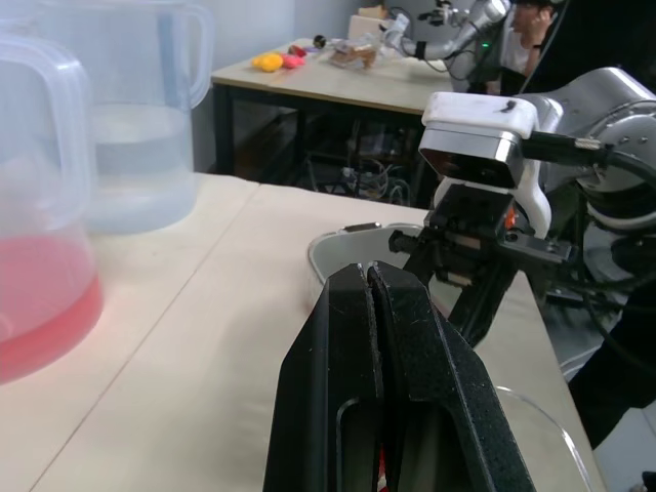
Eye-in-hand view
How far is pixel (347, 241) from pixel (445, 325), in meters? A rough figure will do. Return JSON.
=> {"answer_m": 0.34}
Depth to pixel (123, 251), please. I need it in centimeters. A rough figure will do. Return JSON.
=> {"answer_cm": 48}
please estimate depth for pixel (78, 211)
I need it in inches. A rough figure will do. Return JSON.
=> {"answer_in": 12}
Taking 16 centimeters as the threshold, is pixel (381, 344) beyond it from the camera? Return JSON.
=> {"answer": false}
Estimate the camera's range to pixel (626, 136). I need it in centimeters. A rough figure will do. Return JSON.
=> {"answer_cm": 24}
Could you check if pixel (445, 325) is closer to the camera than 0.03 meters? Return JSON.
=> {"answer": false}
